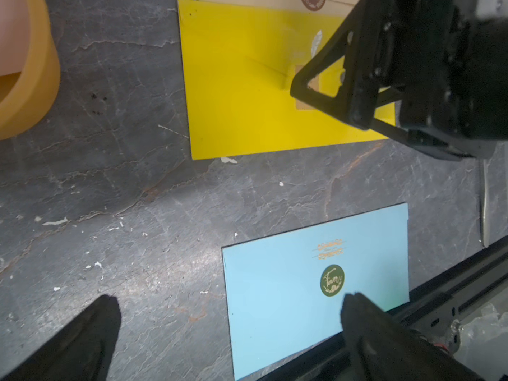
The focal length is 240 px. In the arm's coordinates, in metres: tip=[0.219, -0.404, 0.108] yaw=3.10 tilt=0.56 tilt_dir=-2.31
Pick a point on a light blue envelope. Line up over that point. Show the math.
Light blue envelope: pixel (285, 293)
Spot straight below the gripper: (181, 231)
Gap right in the image ≈ 0.094 m
Gap up in the image ≈ -0.065 m
Image right, in the arm's axes = (cos(yaw), sin(yaw)) = (cos(3.10), sin(3.10)) = (-0.999, 0.042)
Image up, in the arm's axes = (-sin(yaw), cos(yaw)) = (-0.042, -0.999)
Move = gap right × image right + gap up × image up = 0.094 × (-0.999, 0.042) + (-0.065) × (-0.042, -0.999) = (-0.091, 0.069) m
New position = tip + move = (0.219, -0.404) + (-0.091, 0.069) = (0.128, -0.335) m
Distance to move = √((-0.091)² + 0.069²) = 0.114 m
Lined up already (within 0.02 m)? 0.114 ≥ 0.02, so no
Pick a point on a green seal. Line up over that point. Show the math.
Green seal: pixel (333, 274)
Spot straight below the gripper: (181, 231)
Gap right in the image ≈ 0.149 m
Gap up in the image ≈ -0.057 m
Image right, in the arm's axes = (cos(yaw), sin(yaw)) = (cos(3.10), sin(3.10)) = (-0.999, 0.042)
Image up, in the arm's axes = (-sin(yaw), cos(yaw)) = (-0.042, -0.999)
Move = gap right × image right + gap up × image up = 0.149 × (-0.999, 0.042) + (-0.057) × (-0.042, -0.999) = (-0.146, 0.063) m
New position = tip + move = (0.219, -0.404) + (-0.146, 0.063) = (0.073, -0.341) m
Distance to move = √((-0.146)² + 0.063²) = 0.159 m
Lined up already (within 0.02 m)? 0.159 ≥ 0.02, so no
